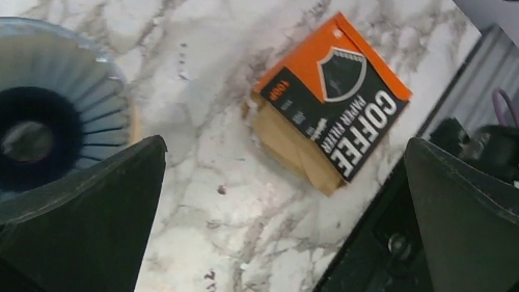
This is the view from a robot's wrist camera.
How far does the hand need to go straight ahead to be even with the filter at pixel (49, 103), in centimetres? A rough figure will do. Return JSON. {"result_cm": 7}
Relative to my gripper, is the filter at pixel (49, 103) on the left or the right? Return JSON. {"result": "left"}
